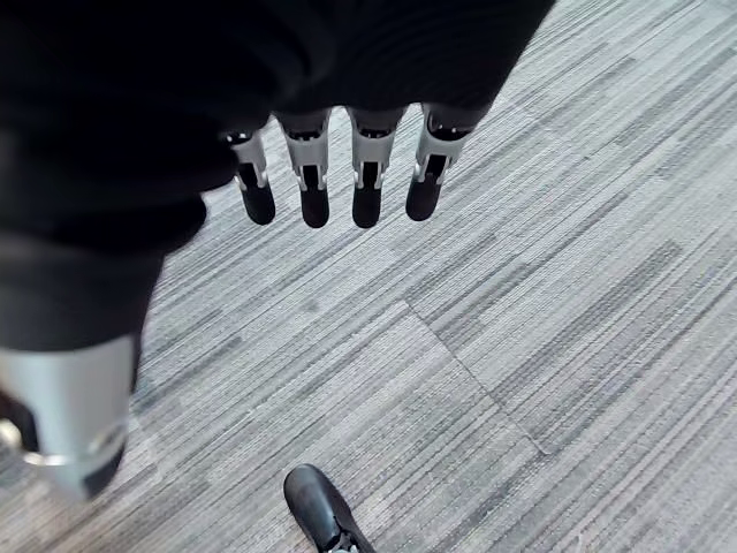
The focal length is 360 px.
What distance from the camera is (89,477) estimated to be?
0.18 metres

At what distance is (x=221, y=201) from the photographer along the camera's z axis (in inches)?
27.31

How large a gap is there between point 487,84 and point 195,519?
0.61m

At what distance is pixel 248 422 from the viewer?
543 mm

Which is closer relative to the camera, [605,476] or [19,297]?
[19,297]

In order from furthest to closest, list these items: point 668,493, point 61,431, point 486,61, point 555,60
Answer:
point 555,60 > point 668,493 > point 61,431 > point 486,61

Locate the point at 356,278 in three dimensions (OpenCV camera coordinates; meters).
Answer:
(-0.007, -0.033, 0.621)

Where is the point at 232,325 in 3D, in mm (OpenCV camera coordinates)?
(-214, 47, 600)

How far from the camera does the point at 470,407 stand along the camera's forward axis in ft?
1.74

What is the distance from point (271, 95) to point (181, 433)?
58.9 cm

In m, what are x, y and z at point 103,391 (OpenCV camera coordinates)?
(-0.102, 0.037, 0.143)

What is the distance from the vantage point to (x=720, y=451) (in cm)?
48.0

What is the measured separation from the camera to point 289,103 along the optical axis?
0.08m

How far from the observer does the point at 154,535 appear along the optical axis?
499 mm

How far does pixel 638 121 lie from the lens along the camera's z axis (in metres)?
0.70

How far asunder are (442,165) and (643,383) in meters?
0.57

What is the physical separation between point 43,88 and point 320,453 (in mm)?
526

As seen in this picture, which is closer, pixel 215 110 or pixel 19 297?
pixel 215 110

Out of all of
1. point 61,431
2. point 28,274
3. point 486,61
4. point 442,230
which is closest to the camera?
point 486,61

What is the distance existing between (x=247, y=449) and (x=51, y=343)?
46.9cm

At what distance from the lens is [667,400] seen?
1.670 ft

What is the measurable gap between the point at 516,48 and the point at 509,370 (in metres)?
0.54

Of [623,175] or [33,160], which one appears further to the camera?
[623,175]
